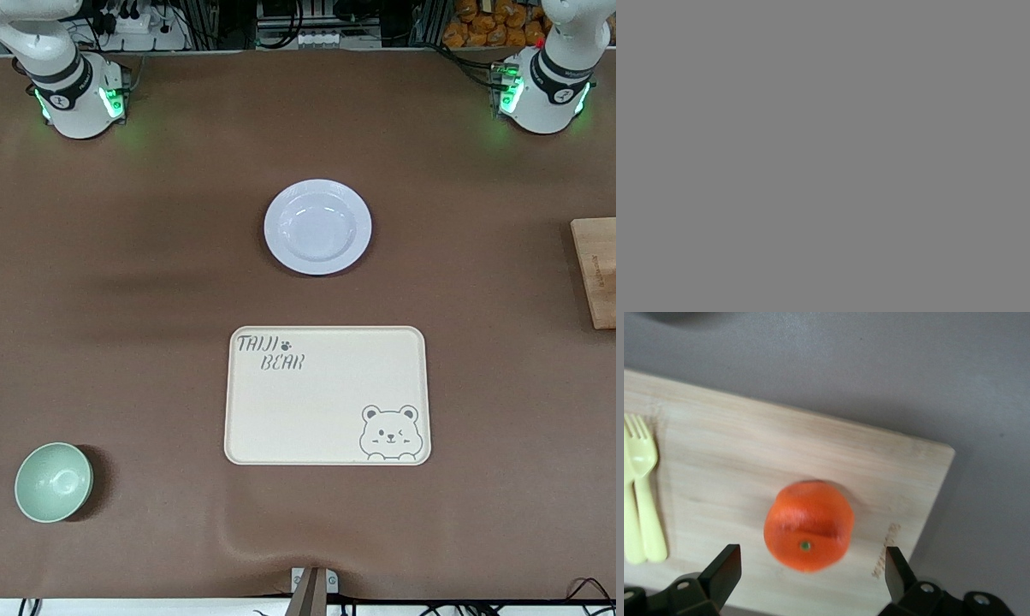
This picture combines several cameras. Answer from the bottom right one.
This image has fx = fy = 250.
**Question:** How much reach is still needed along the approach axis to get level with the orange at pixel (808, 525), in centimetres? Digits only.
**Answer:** 1.9

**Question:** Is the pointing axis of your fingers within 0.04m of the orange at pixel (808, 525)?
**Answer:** Yes.

